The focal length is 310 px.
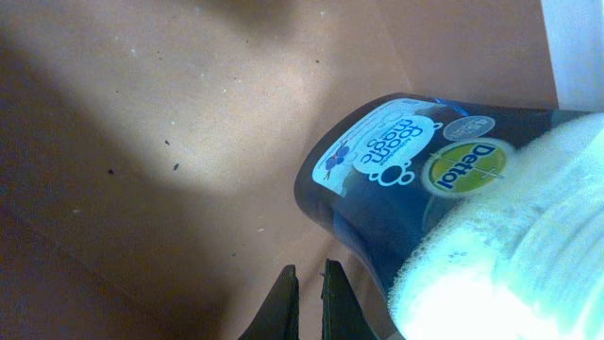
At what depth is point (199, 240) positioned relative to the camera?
6.25 inches

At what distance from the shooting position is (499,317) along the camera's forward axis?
0.07 metres

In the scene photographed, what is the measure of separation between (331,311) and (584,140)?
0.07 meters

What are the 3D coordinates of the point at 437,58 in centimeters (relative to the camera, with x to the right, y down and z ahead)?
(6.1, -4.9, 13.4)

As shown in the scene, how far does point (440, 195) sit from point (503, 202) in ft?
0.05

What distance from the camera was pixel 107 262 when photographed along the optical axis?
147mm

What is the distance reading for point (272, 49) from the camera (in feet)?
0.46

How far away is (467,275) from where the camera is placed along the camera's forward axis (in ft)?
0.23

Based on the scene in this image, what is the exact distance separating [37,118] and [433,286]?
15.4 centimetres

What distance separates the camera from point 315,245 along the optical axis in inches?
7.07

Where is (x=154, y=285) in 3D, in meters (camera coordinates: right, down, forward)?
(-0.076, 0.061, 0.159)

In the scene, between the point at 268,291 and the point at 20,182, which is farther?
the point at 268,291

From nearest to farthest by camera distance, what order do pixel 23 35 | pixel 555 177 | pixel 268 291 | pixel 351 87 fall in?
pixel 555 177 → pixel 23 35 → pixel 351 87 → pixel 268 291

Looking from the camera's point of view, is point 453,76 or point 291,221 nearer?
point 453,76

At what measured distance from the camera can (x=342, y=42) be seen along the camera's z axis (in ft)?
0.49

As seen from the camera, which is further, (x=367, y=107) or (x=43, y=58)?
(x=367, y=107)

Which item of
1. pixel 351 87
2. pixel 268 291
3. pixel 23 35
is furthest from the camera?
pixel 268 291

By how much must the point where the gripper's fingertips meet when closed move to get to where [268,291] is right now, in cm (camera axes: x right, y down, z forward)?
(-1.8, 3.8, 8.7)

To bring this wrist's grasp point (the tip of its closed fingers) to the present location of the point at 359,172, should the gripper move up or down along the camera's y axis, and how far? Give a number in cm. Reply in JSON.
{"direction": "up", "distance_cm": 3.4}

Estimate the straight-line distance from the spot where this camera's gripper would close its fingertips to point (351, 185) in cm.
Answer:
4.0

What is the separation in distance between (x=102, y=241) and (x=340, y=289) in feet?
0.41

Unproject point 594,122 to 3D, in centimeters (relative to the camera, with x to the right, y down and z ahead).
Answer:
(7.4, -1.2, 7.6)

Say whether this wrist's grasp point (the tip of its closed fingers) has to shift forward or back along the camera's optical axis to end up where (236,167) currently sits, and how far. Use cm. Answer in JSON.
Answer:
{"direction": "forward", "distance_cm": 5.8}

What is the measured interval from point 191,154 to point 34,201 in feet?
0.22

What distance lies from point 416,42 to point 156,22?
11.4 centimetres

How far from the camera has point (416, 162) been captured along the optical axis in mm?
98

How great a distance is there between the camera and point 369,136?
12.6 centimetres
